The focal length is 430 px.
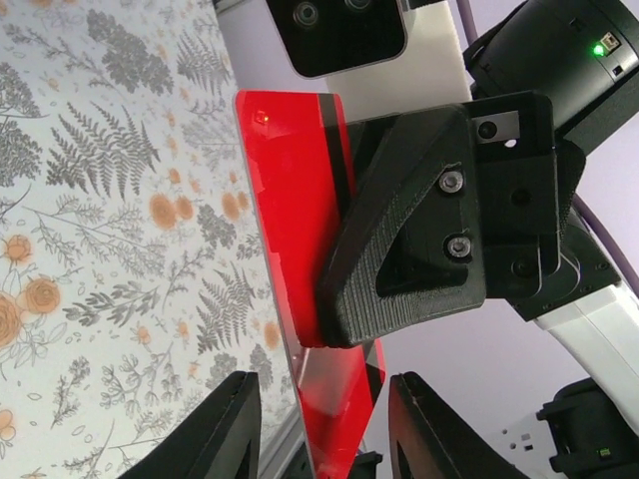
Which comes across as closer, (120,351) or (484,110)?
(484,110)

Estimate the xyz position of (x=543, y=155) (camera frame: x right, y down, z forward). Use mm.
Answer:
(74, -28, 142)

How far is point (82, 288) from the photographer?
35.9cm

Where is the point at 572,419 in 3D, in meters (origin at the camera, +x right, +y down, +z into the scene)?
(0.225, 0.160, 0.382)

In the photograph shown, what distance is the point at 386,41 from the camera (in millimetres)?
141

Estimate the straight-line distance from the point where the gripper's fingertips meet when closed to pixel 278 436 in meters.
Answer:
0.541

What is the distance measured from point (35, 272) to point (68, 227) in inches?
2.03

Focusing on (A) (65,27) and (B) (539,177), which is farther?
(A) (65,27)

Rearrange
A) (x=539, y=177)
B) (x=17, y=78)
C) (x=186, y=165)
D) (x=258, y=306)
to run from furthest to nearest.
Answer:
(x=258, y=306) > (x=186, y=165) > (x=17, y=78) > (x=539, y=177)

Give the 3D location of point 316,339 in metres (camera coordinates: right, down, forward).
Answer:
(-0.001, 0.021, 0.089)

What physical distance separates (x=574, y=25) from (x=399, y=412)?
17.7 cm

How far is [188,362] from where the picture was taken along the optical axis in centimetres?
45.6

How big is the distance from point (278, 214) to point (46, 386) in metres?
0.321

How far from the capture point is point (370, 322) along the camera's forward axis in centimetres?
9.7

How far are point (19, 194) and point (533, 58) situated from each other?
356mm

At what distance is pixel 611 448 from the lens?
350 mm

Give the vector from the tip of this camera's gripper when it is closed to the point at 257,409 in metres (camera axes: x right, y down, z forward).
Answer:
(-0.016, 0.004, 0.002)

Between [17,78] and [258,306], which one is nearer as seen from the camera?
[17,78]

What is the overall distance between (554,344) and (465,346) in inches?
5.53

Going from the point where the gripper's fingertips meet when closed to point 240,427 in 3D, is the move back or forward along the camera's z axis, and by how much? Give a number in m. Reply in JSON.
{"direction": "back", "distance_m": 0.017}

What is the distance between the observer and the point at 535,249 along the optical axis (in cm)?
14.1

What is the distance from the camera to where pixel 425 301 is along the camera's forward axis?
0.389ft

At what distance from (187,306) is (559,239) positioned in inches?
16.06

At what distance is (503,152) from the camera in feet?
0.486

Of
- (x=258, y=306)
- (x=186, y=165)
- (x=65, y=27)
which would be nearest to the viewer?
(x=65, y=27)

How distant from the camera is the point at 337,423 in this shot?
0.314ft

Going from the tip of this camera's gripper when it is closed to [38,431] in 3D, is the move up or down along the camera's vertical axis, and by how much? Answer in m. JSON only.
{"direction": "down", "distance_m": 0.100}
